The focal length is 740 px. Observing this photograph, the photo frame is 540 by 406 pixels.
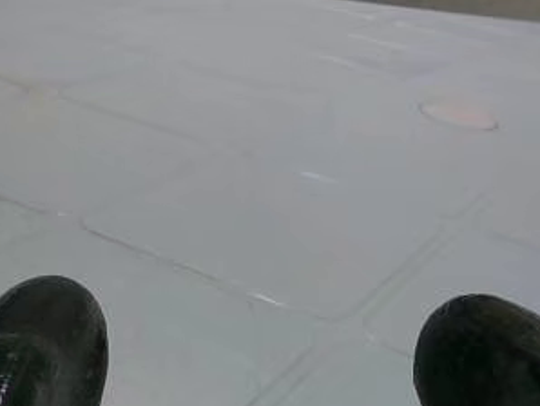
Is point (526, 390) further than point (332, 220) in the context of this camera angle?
No

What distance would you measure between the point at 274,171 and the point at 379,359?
0.146 metres

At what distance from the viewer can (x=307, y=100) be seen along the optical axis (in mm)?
480

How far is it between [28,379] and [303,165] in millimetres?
307

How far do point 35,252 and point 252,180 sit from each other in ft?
0.396

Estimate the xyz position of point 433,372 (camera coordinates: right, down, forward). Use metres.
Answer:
(0.022, 0.023, 0.101)

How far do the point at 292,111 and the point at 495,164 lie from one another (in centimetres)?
11.9

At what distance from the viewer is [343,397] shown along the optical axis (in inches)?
8.29

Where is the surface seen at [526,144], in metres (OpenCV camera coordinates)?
(0.155, -0.035, 0.468)

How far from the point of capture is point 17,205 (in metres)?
0.281

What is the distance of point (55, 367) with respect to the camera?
77mm

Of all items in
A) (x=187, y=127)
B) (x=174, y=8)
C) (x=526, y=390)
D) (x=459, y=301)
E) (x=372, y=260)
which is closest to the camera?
(x=526, y=390)

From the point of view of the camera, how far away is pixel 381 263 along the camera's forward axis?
0.950ft

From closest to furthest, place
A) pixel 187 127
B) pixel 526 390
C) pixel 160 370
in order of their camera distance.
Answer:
pixel 526 390
pixel 160 370
pixel 187 127

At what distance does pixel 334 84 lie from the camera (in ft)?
1.715

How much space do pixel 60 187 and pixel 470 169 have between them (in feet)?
0.724

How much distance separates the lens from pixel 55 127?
0.364m

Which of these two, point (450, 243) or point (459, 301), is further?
point (450, 243)

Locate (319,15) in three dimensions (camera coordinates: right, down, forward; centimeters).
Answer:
(4.9, -18.7, 76.6)

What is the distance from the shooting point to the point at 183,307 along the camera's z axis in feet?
0.782

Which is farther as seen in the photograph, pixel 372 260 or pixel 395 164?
pixel 395 164

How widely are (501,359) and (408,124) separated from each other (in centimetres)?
39.0

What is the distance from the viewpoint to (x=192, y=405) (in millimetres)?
196
